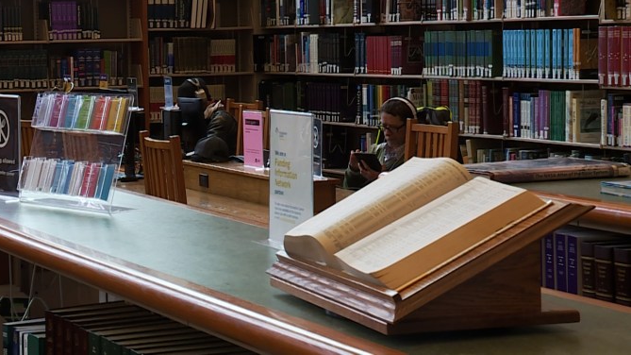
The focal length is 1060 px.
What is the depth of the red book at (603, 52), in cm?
642.2
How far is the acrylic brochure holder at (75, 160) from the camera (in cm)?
258.2
